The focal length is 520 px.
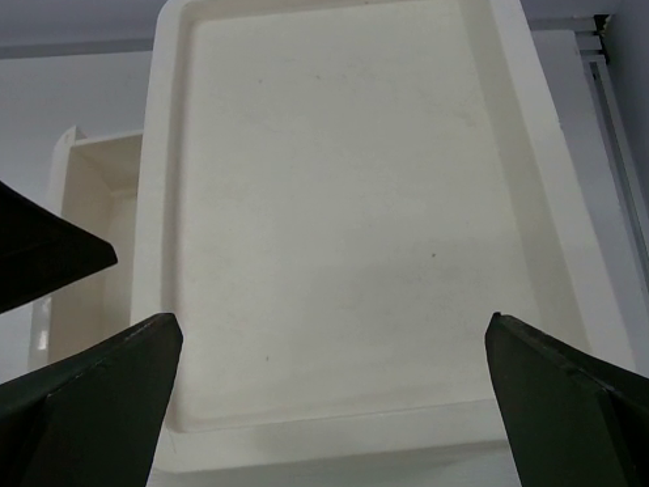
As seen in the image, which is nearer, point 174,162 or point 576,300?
point 576,300

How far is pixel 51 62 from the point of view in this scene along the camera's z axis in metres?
0.63

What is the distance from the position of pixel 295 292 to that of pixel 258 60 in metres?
0.14

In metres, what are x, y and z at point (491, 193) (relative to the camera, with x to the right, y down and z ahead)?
(0.080, -0.024, 0.246)

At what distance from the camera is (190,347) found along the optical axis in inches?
8.84

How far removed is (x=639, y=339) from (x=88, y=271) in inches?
17.63

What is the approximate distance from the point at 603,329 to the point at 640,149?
0.47 meters

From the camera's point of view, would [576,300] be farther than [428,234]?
No

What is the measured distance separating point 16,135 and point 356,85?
484mm

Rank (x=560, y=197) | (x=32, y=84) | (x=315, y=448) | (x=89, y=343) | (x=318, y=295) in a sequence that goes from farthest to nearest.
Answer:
(x=32, y=84), (x=89, y=343), (x=318, y=295), (x=560, y=197), (x=315, y=448)

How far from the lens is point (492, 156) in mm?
254

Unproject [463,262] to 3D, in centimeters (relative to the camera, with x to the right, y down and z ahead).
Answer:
(6.3, 0.9, 23.4)

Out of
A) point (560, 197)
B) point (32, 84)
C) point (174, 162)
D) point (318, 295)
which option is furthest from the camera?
point (32, 84)

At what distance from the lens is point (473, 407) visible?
0.18m

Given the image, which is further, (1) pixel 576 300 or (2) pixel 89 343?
(2) pixel 89 343

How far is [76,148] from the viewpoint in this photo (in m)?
0.40

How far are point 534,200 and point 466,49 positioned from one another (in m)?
0.11

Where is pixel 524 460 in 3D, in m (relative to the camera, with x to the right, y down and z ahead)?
(0.046, 0.050, 0.117)

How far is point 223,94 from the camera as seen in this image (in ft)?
0.93

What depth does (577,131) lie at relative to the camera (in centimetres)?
54.1

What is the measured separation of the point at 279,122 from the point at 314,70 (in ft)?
0.13

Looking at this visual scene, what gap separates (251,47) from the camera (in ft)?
0.98

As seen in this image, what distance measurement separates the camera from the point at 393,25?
29.7 centimetres
